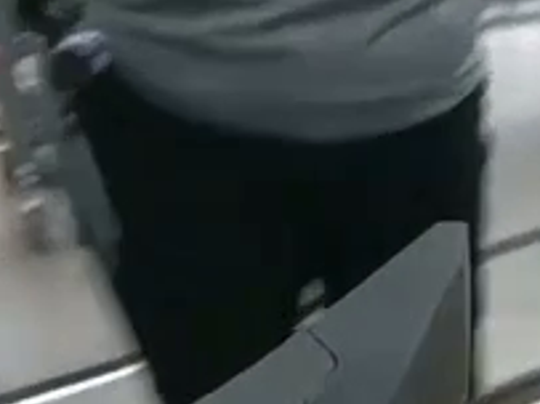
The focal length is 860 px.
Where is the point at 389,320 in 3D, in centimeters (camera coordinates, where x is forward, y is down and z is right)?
(7.7, 1.0, 1.1)

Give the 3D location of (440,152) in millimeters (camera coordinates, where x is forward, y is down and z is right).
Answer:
(670, -38, 134)

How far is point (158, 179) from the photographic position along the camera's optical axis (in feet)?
2.15

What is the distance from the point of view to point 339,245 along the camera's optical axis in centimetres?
69.0

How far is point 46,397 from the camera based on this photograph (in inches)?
66.55

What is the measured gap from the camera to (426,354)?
7.3 centimetres

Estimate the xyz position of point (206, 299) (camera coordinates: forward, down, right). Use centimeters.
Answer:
(69.0, 7.1, -4.2)

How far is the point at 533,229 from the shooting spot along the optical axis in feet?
6.51

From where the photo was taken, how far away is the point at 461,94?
0.66m

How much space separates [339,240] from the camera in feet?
2.25

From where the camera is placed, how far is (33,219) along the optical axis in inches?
90.29

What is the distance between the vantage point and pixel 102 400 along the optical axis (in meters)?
1.66
